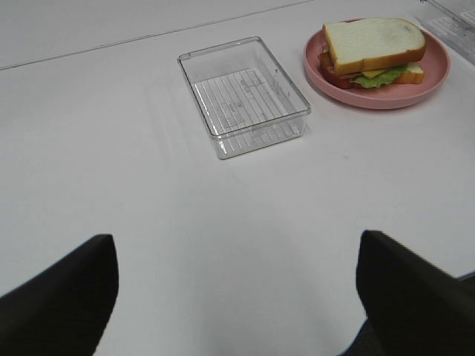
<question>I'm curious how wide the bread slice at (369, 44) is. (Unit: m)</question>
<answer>I'd estimate 0.133 metres.</answer>
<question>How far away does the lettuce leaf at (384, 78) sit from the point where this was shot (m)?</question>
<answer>Around 0.525 metres.</answer>
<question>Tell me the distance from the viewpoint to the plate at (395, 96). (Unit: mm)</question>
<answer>I'd say 528 millimetres.</answer>
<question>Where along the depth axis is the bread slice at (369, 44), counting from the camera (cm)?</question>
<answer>Depth: 52.1 centimetres.</answer>
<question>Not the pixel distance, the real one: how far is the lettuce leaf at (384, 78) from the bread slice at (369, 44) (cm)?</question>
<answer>Roughly 5.3 centimetres in a straight line.</answer>
